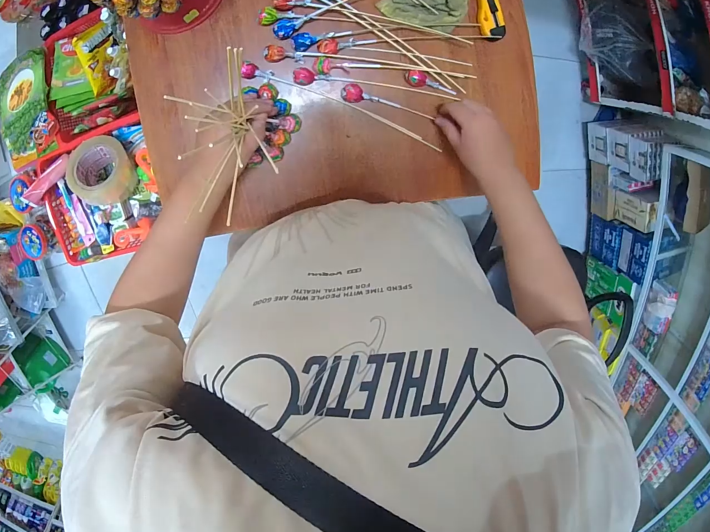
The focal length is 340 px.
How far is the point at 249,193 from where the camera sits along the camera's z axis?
1.506ft

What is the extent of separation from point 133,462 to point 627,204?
5.644 feet

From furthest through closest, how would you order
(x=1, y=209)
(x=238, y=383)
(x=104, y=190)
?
(x=1, y=209)
(x=104, y=190)
(x=238, y=383)

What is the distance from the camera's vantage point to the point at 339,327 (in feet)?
0.63

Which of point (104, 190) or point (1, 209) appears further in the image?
point (1, 209)

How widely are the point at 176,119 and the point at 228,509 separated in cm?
45.8

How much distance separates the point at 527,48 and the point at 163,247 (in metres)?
0.58

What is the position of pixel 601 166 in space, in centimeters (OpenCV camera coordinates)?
(111.5, -44.1, 118.9)

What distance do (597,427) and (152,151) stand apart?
566 millimetres

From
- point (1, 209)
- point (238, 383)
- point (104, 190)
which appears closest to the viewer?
point (238, 383)

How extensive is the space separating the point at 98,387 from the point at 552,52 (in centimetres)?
168.6

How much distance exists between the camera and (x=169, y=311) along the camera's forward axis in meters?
0.33

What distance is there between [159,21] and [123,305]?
1.266 ft

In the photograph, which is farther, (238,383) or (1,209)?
(1,209)

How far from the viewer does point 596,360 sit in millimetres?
244

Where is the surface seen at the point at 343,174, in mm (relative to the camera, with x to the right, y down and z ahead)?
(-15, -127, 466)

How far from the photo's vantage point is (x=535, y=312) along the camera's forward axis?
351 millimetres

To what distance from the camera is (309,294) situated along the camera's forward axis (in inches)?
8.89

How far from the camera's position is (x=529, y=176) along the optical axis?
0.49 m

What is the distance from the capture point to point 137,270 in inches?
12.53

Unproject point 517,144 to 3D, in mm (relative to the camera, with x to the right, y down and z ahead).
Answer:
(260, -189, 471)

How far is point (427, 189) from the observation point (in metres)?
0.49
